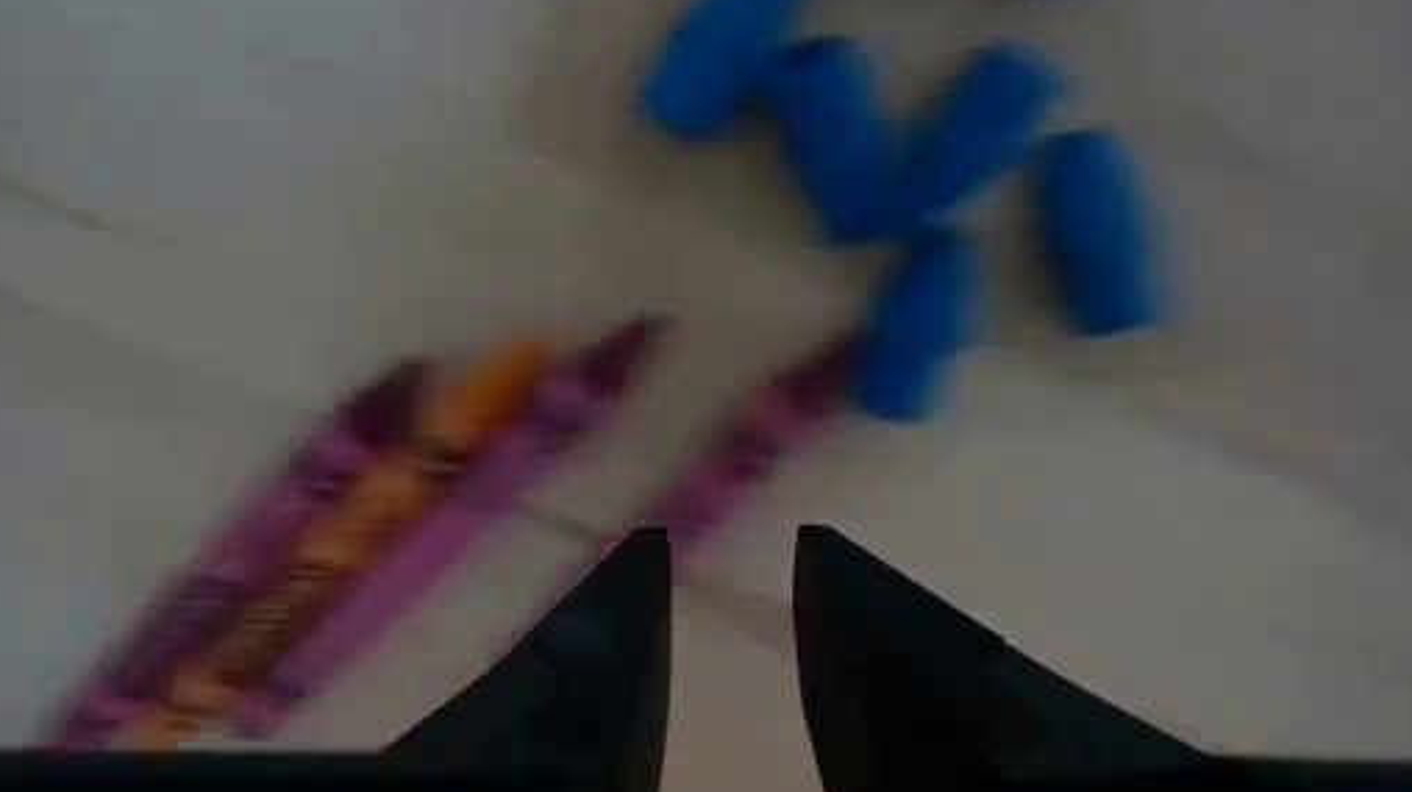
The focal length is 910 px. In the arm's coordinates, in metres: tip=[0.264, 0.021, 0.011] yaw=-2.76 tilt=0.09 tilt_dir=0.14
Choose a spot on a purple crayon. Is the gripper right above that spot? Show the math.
Purple crayon: pixel (585, 393)
Going straight down, the gripper lands at: (739, 479)
Gap right in the picture: about -0.022 m
Gap up in the picture: about 0.013 m
Picture right, in the arm's axes = (cos(yaw), sin(yaw)) = (cos(-2.76), sin(-2.76)) = (-0.928, -0.372)
Picture up, in the arm's axes = (-sin(yaw), cos(yaw)) = (0.372, -0.928)
Move = gap right * picture right + gap up * picture up = -0.022 * (-0.928, -0.372) + 0.013 * (0.372, -0.928) = (0.025, -0.004) m
Goal = tip + move = (0.264, 0.021) + (0.025, -0.004) = (0.289, 0.017) m
Length of the move = sqrt(0.025^2 + (-0.004)^2) = 0.025 m
Lined up (within 0.02 m)? 0.025 >= 0.02, so no
